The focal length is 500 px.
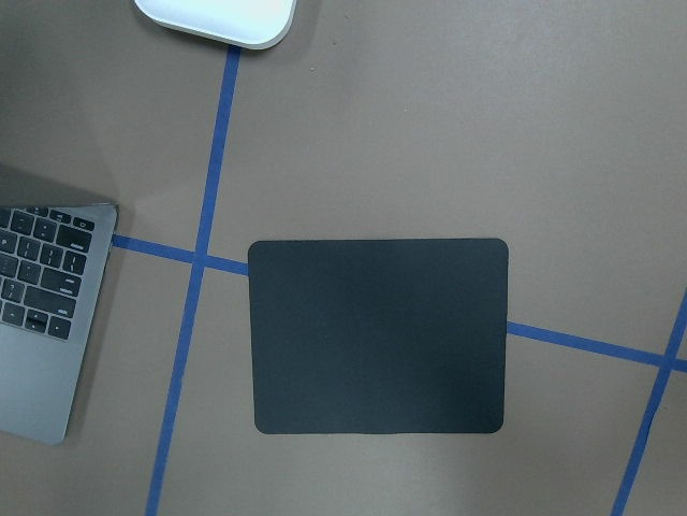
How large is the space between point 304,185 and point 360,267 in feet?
0.260

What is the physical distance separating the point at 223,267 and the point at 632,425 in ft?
1.206

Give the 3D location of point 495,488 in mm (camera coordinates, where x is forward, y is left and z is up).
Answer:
(427, -131, -201)

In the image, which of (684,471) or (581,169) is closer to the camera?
(581,169)

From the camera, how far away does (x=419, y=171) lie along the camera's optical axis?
1.282 ft

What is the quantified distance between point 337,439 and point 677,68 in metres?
0.400

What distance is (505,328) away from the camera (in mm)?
407

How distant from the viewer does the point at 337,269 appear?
1.321 ft

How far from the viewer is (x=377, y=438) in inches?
16.67

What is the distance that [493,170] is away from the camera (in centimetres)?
39.0

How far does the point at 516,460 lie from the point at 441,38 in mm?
352

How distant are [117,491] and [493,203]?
406 millimetres

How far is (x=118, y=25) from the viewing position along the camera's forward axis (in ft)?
1.244

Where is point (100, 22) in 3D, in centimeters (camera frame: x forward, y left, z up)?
(37.9, 18.7, 18.0)

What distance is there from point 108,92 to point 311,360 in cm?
26.8

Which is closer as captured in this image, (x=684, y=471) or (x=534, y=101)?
(x=534, y=101)

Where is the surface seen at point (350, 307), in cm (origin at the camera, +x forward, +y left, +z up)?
(40.7, -0.6, -4.3)

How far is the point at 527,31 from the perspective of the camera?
0.374 metres

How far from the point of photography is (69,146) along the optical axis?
0.393 meters

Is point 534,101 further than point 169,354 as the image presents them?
No

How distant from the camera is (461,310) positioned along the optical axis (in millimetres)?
405
